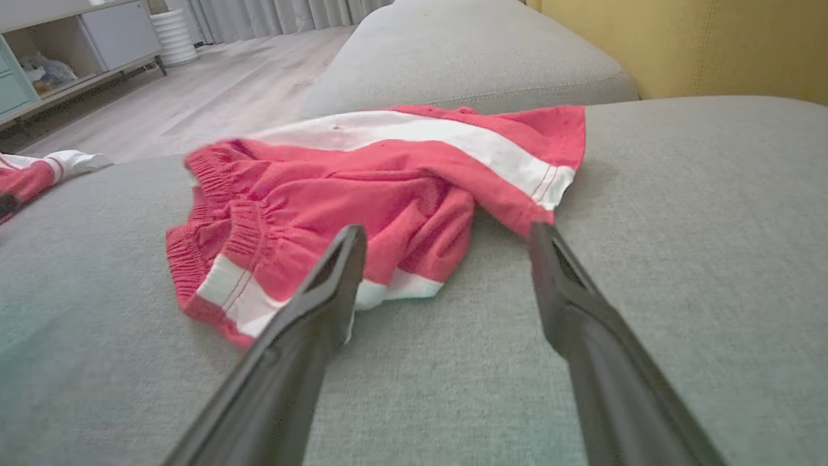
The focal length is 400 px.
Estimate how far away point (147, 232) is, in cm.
29.9
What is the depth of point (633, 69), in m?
0.685
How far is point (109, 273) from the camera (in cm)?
26.3
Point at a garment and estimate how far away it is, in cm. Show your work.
Position in the image: (391, 170)
Endpoints: (168, 260), (582, 156)
Size in pixels = √((582 - 168)² + (260 - 156)²) = 427 px
Physical size ≈ 27.0 cm
Depth = focal length · physical size / size in pixels = 400 · 27.0 / 427 = 25.3 cm
